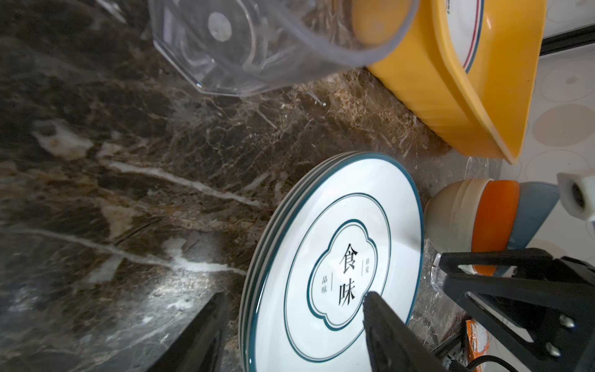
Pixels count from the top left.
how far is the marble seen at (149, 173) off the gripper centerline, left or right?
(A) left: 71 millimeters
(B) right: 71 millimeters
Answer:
(A) left: 71 millimeters
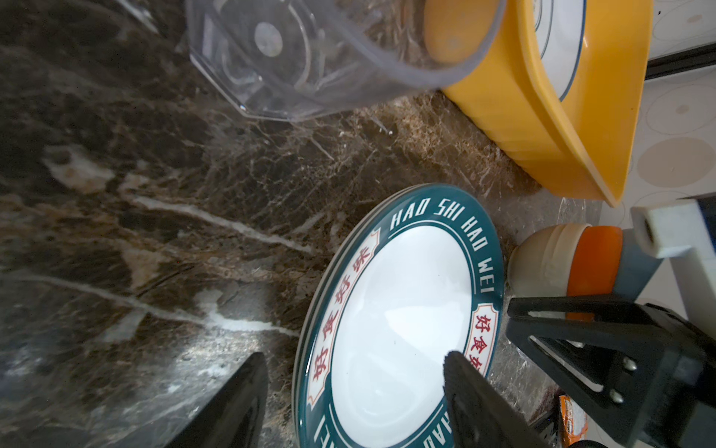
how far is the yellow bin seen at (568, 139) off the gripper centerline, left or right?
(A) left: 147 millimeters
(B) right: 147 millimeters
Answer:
(B) right: 147 millimeters
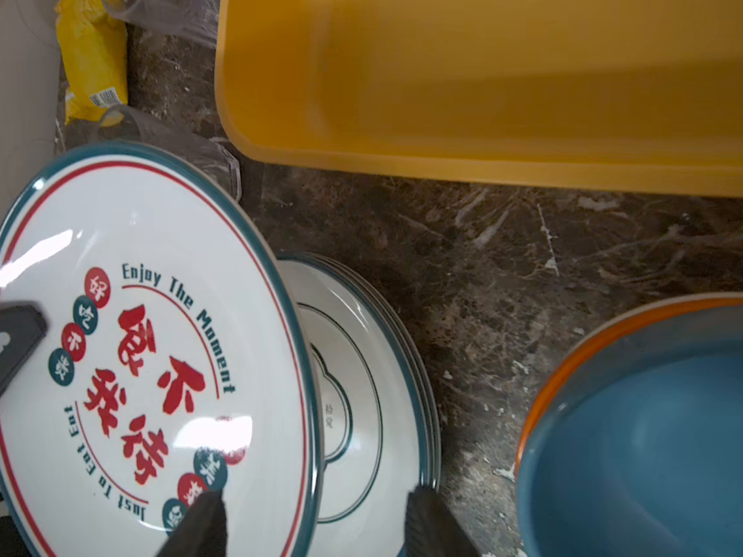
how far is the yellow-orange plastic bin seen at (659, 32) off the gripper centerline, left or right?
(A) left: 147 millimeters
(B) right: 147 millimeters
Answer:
(B) right: 147 millimeters
